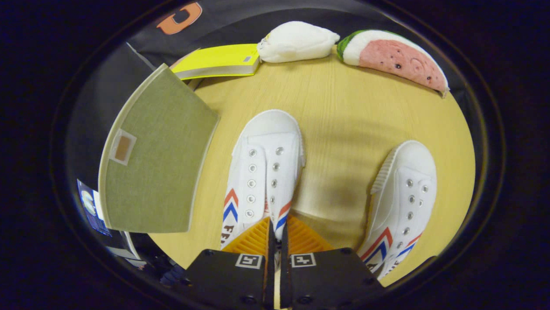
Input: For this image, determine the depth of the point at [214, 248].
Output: 16.6 centimetres
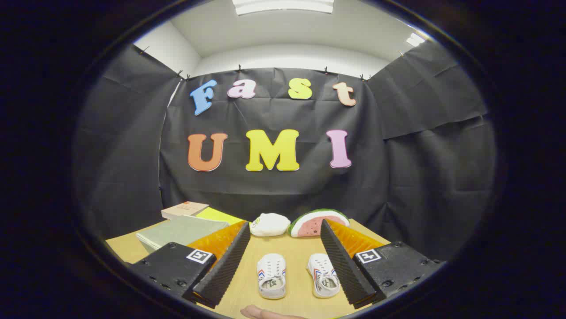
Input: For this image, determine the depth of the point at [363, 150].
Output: 94.4 centimetres
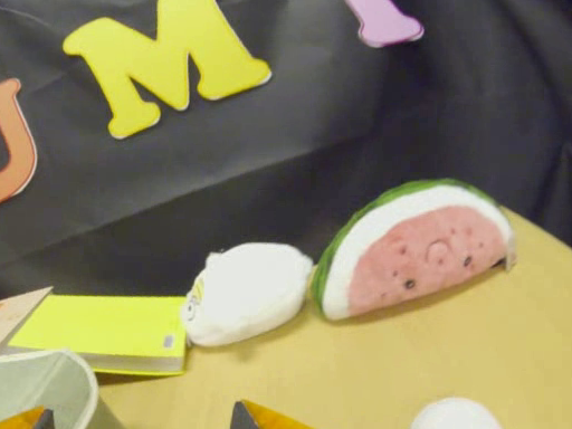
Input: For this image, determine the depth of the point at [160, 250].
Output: 68.9 centimetres
